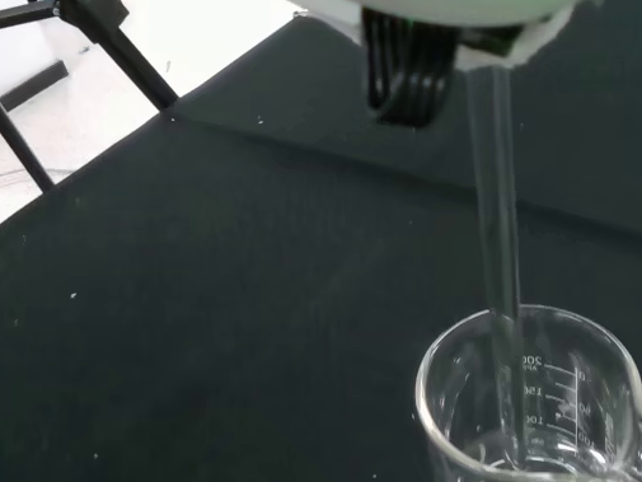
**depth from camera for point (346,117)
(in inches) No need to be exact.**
22

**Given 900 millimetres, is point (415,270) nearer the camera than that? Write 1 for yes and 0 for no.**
1

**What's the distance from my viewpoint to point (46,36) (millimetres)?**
2571

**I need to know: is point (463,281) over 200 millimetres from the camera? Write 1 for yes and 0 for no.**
1

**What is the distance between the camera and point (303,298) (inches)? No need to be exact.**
17

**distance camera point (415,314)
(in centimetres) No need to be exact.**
40

